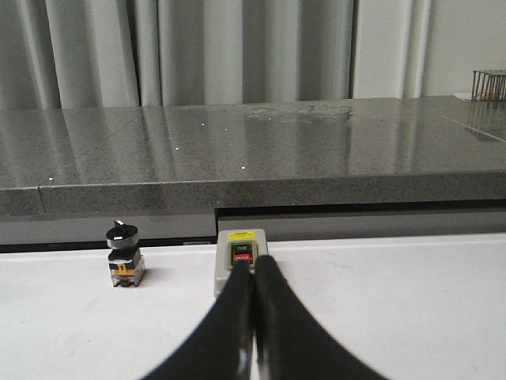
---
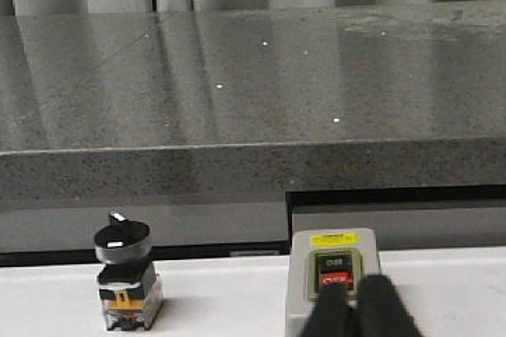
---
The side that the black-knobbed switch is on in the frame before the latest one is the left.
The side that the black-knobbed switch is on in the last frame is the left.
